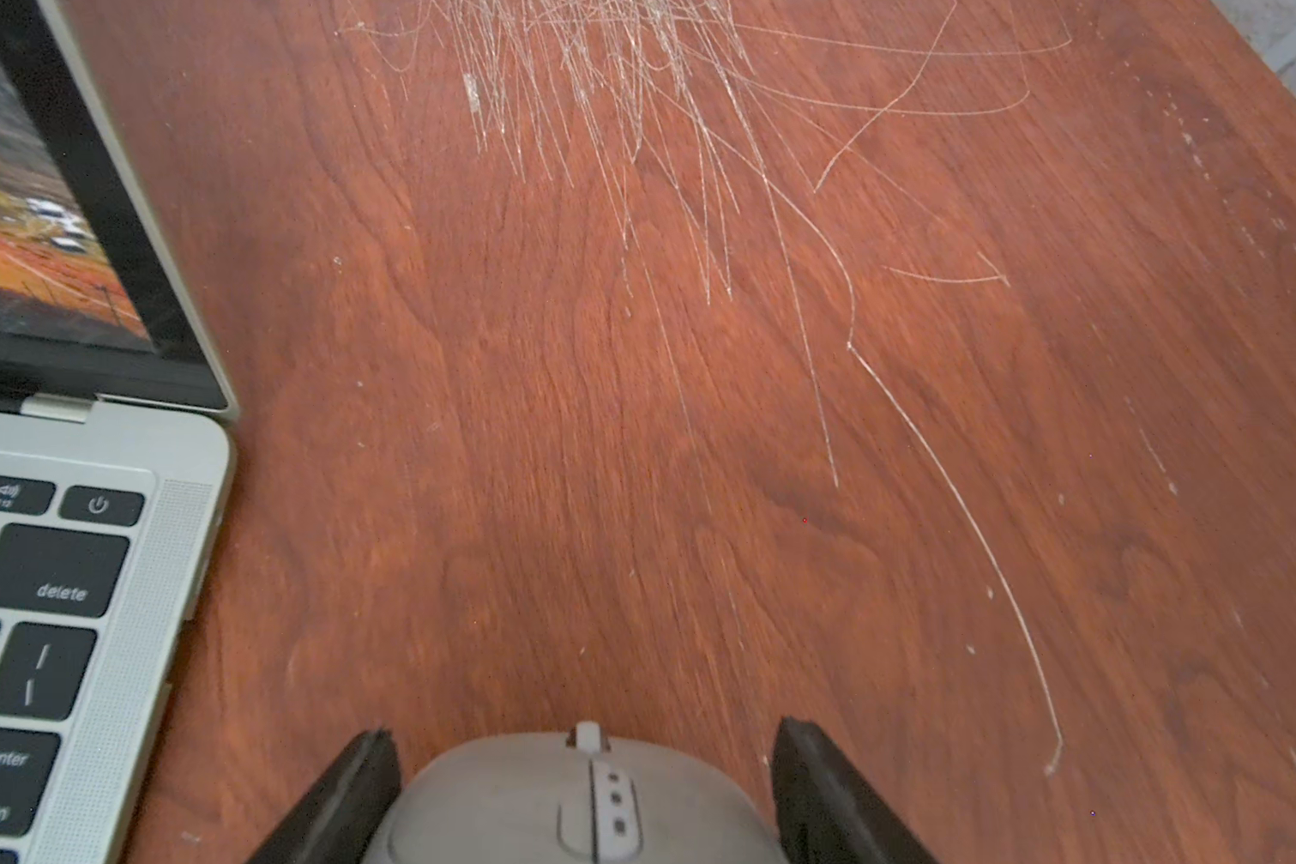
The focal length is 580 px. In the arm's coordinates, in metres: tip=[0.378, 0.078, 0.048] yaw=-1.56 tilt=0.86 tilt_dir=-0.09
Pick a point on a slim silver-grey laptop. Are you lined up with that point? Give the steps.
Slim silver-grey laptop: at (11, 396)
Spot straight below the gripper: (569, 745)
Error right in the picture: about -0.134 m
Error up in the picture: about 0.068 m
Picture right, in the arm's axes = (cos(yaw), sin(yaw)) = (cos(-1.56), sin(-1.56)) = (0.011, -1.000)
Picture up, in the arm's axes = (-sin(yaw), cos(yaw)) = (1.000, 0.011)
Move = error right * picture right + error up * picture up = -0.134 * (0.011, -1.000) + 0.068 * (1.000, 0.011) = (0.067, 0.135) m
New position = tip + move = (0.378, 0.078) + (0.067, 0.135) = (0.445, 0.213) m
Length of the move = sqrt(0.067^2 + 0.135^2) = 0.151 m
Lined up (within 0.02 m)? 0.151 >= 0.02, so no
